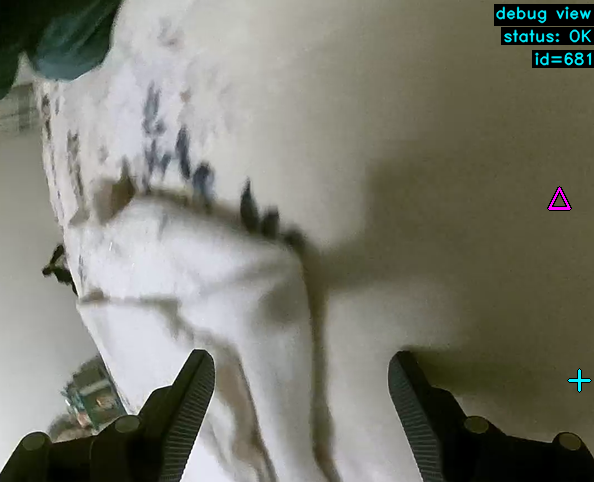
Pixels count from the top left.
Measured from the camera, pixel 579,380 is 0.078m away.
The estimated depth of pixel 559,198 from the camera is 0.079m.
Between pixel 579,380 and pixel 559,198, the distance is 0.061m.
